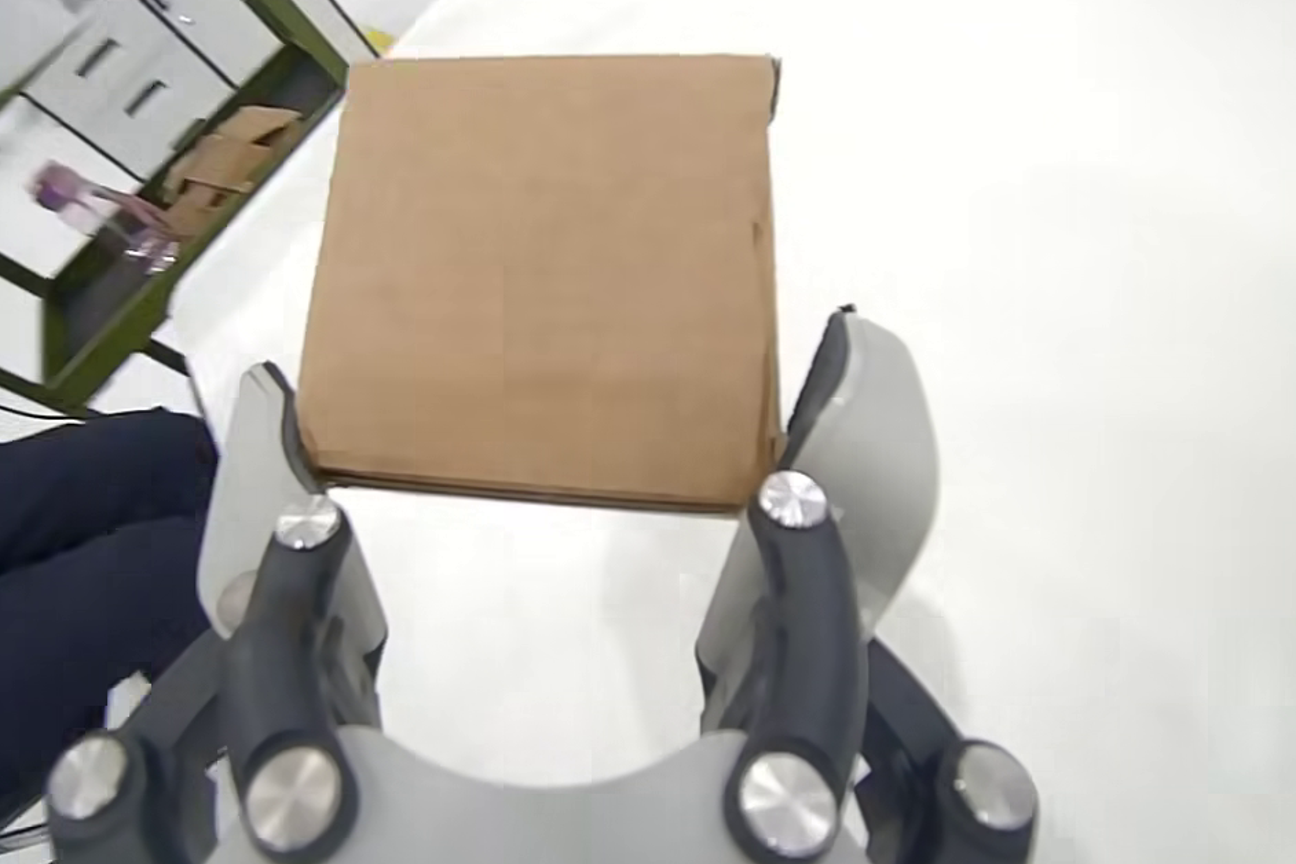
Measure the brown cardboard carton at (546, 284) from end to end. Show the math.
Physical size: about 8.1 cm
Endpoints: (312, 284), (775, 284)
Apparent size = 775 - 312 = 463 px
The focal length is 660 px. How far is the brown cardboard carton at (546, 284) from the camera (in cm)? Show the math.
Depth = focal length * physical size / apparent size = 660 * 8.1 / 463 = 11.5 cm
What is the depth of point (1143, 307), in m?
0.221
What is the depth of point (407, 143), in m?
0.121
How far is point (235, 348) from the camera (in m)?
0.474
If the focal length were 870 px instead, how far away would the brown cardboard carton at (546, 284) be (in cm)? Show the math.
Depth = focal length * physical size / apparent size = 870 * 8.1 / 463 = 15.2 cm
